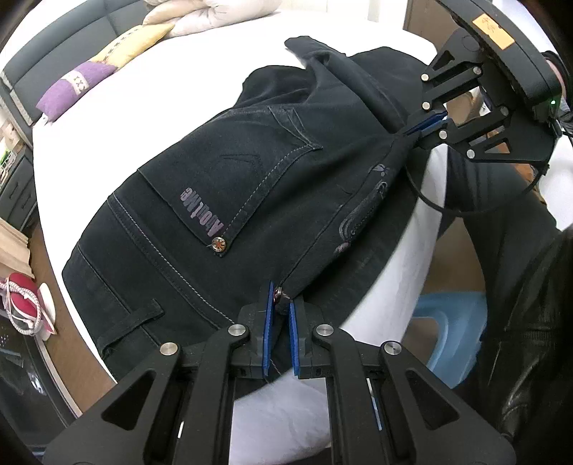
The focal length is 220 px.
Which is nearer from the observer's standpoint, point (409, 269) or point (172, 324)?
point (172, 324)

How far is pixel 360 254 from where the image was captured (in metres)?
0.167

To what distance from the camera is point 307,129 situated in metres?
0.177

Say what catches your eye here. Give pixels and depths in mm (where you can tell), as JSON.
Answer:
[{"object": "yellow pillow", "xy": [133, 43]}, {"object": "purple pillow", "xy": [75, 86]}, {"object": "white bed", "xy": [150, 107], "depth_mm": 352}]

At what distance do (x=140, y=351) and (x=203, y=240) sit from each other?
0.292 ft

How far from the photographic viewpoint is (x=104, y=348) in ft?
0.332

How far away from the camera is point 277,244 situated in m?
0.148

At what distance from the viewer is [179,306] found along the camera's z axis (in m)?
0.133

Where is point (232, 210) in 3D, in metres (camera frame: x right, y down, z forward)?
(-0.034, -0.019, 0.154)

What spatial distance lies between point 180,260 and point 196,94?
374mm

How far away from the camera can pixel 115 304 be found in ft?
0.398

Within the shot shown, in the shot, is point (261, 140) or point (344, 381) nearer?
point (344, 381)

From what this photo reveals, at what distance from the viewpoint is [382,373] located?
66 millimetres

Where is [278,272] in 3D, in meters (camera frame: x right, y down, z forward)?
(-0.002, 0.022, 0.138)

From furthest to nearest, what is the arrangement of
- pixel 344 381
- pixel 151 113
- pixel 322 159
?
pixel 151 113, pixel 322 159, pixel 344 381

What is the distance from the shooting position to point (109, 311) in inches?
4.64

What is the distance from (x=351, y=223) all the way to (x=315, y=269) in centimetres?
4.0

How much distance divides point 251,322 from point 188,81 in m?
0.537
